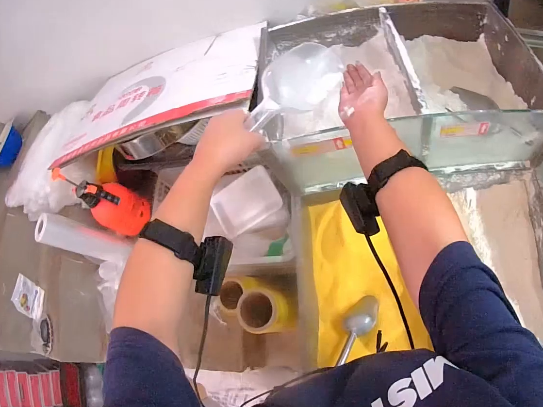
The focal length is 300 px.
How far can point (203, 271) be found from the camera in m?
0.324

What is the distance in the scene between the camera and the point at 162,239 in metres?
0.293

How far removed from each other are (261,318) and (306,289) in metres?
0.116

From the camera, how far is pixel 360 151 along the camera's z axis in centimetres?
37.1

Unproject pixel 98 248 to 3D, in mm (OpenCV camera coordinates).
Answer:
(-555, 122, 835)

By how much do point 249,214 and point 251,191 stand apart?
65 mm

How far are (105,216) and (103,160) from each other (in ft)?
0.544

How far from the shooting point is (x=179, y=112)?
55.9cm

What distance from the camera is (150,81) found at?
726 millimetres

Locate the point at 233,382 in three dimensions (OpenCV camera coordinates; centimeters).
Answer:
(-17.9, 76.8, 112.6)

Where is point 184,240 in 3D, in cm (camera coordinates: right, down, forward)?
(-9.0, 3.6, 29.6)

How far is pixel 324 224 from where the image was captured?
2.306 feet

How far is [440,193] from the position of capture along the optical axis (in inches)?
10.94

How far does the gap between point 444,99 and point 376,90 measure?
30.0cm

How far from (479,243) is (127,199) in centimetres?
97.7

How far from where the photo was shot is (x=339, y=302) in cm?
62.4

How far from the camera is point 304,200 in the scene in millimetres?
692
